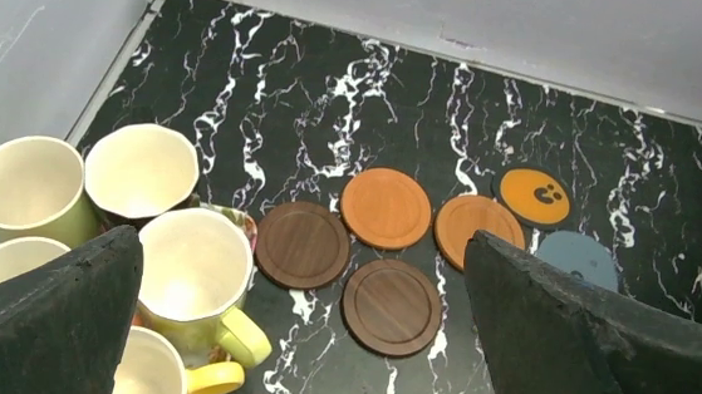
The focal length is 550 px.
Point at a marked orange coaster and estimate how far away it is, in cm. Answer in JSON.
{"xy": [529, 188], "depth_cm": 57.7}
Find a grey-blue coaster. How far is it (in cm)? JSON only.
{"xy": [569, 250], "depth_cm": 54.3}
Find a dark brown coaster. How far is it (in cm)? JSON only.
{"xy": [303, 239], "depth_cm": 50.9}
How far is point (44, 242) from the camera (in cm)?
37.0
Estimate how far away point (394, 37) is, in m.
0.677
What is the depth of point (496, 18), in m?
0.638
